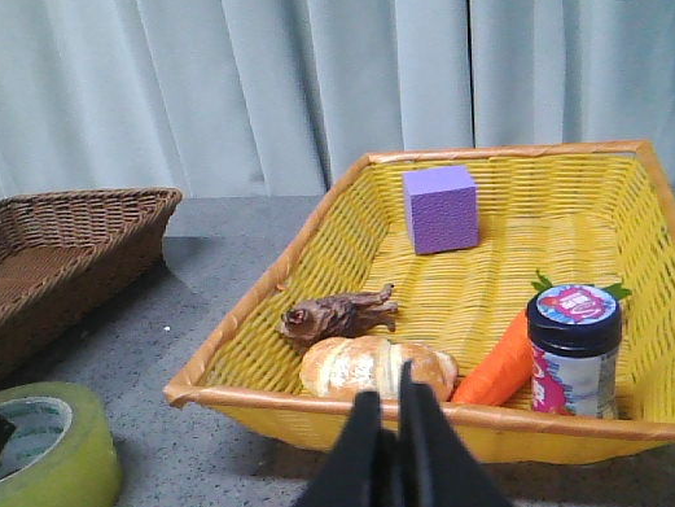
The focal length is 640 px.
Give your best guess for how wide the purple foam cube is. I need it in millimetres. 63mm
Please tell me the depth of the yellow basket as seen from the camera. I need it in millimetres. 627mm
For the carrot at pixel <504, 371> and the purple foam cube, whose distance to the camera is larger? the purple foam cube
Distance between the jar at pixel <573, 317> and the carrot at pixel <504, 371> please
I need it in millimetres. 68mm
